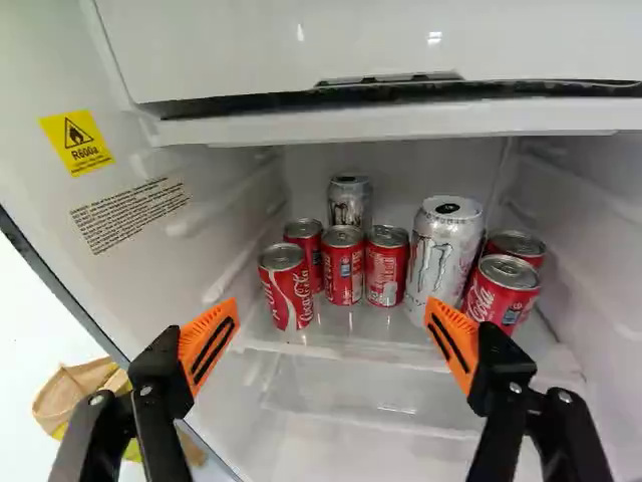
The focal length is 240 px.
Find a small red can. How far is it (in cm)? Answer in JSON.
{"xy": [342, 241], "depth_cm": 29.3}
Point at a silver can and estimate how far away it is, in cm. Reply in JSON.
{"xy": [448, 223], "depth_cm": 22.0}
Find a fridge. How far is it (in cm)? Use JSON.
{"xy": [534, 160], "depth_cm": 31.9}
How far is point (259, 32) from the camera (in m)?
0.125
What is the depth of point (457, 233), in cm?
22.0
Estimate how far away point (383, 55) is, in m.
0.124
